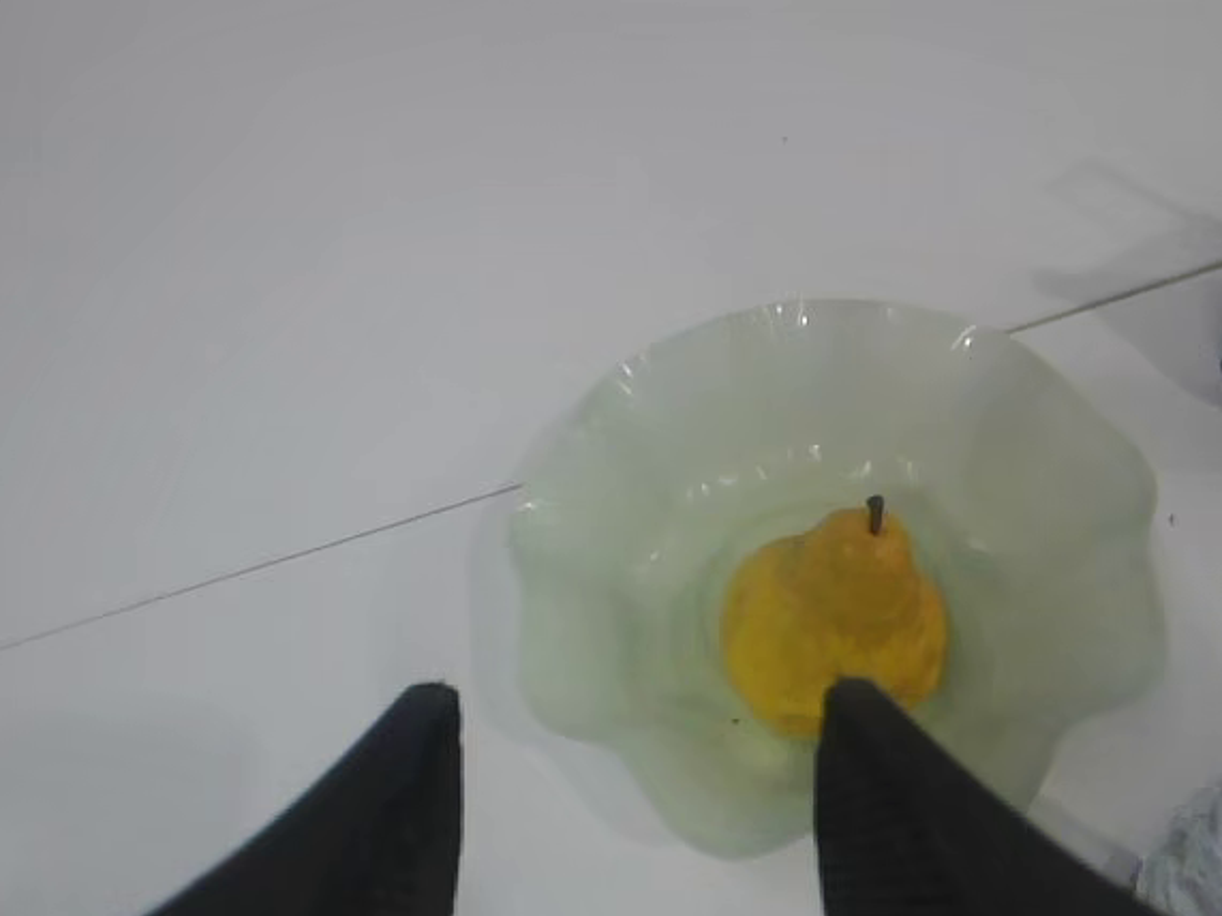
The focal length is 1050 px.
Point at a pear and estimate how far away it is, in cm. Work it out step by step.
Position in the image: (835, 626)
Edges: (723, 654), (938, 589)
Apparent size = √((938 − 723)² + (654 − 589)²) = 225 px
Actual size ≈ 7.4 cm
Distance = focal length × actual size ÷ apparent size = 1050 × 7.4 ÷ 225 = 34.5 cm
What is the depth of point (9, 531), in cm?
50.3
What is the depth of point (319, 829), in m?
0.086
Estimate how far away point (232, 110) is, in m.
0.686
